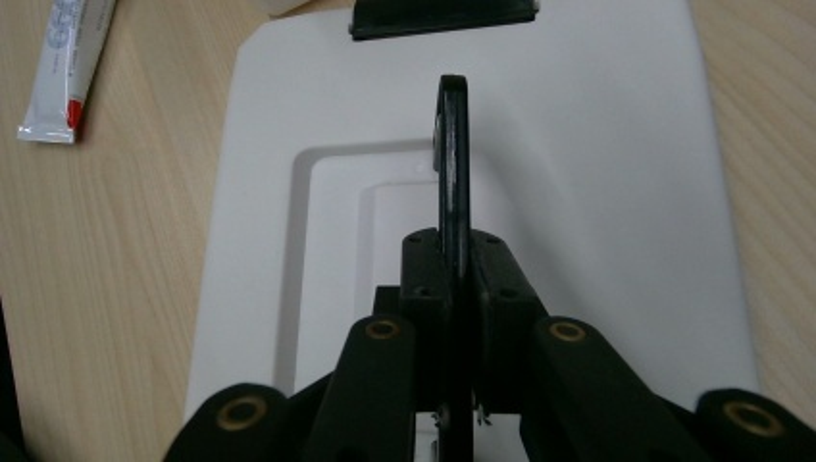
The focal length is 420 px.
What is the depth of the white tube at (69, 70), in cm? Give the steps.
Physical size ≈ 2.6 cm
Edge pixels: (39, 62), (90, 76)
Size in pixels = √((90 - 39)² + (76 - 62)²) = 53 px
Distance from the camera = focal length · physical size / size in pixels = 420 · 2.6 / 53 = 20.6 cm
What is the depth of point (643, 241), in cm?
13.4
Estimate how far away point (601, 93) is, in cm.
14.2
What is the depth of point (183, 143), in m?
0.20
